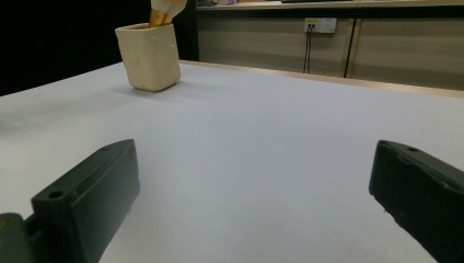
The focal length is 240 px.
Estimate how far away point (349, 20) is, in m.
1.29
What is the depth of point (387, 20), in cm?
121.7
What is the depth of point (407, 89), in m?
0.42
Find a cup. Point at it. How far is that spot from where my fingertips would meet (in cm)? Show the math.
Where the fingertips would meet: at (250, 145), depth ≈ 11.2 cm
Cup: at (147, 44), depth ≈ 38.7 cm
Forward = object depth − fingertip depth = 38.7 − 11.2 = 27.5 cm
Right of the fingertips ≈ -14.6 cm
Down from the fingertips ≈ -14.8 cm
Distance = √(forward² + right² + down²) = √(27.5² + (-14.6)² + (-14.8)²) = 34.5 cm
